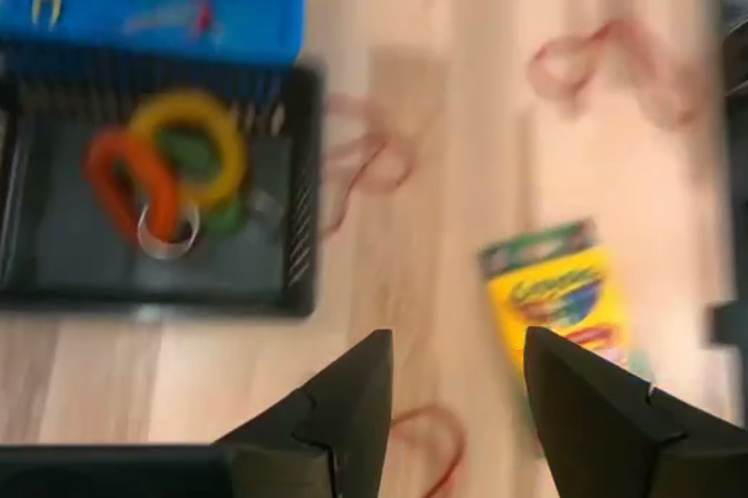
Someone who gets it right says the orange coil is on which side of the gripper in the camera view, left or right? Left.
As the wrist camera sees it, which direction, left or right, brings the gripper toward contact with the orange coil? Left.
